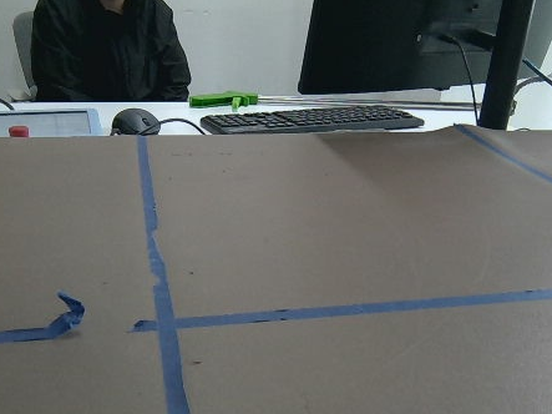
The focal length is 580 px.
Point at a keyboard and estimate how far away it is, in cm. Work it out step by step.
Pixel: (352, 116)
Edges: (202, 124), (412, 115)
Apparent size = √((412 − 202)² + (124 − 115)²) = 210 px
True size ≈ 44.5 cm
Distance = focal length × true size ÷ apparent size = 580 × 44.5 ÷ 210 = 122.9 cm
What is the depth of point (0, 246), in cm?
39.7
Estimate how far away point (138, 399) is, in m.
0.261
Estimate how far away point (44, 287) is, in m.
0.349
